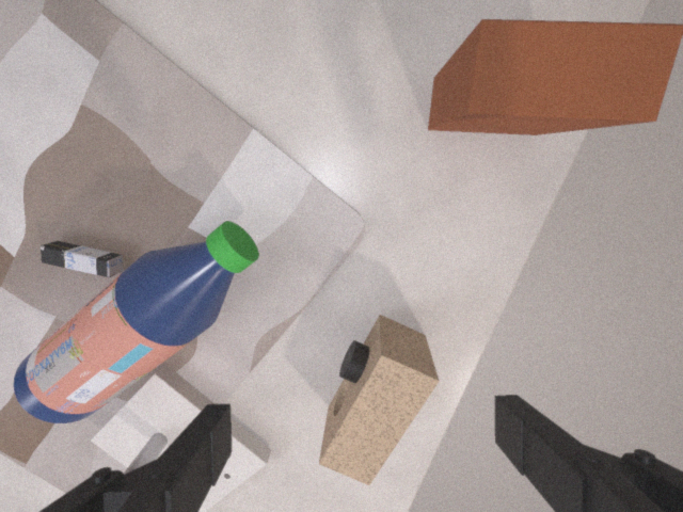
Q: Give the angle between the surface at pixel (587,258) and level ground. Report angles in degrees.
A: 0
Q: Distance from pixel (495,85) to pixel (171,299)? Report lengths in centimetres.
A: 18.8
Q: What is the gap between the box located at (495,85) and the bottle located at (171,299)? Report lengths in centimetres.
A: 12.8
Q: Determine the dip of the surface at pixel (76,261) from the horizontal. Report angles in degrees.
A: 0
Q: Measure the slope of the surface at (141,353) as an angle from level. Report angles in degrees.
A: 32
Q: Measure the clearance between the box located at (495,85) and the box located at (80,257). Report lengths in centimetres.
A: 23.1
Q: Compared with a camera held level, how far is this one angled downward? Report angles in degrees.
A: 72
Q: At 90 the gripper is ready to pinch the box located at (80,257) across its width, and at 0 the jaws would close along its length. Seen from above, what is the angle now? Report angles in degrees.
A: 12
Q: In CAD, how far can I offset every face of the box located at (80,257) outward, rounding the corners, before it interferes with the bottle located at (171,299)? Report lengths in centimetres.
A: 1.1
